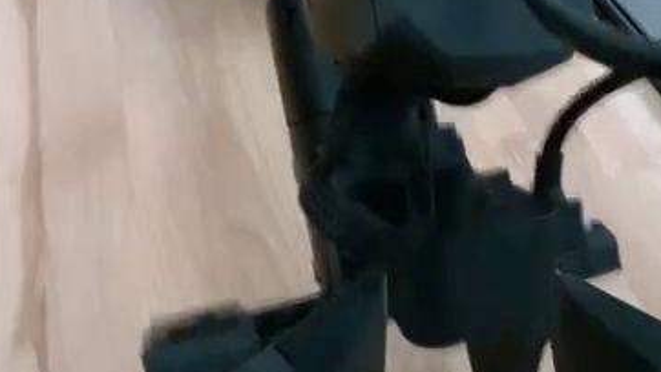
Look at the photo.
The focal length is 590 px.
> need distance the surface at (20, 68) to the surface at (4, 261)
My estimate is 0.146 meters.
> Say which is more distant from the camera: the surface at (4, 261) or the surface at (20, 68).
My answer is the surface at (20, 68).
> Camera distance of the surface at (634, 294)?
0.358 meters.
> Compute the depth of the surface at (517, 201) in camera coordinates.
0.177 meters.
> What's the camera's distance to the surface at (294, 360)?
Roughly 0.071 meters from the viewpoint.
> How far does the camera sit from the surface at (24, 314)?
Around 0.305 meters.
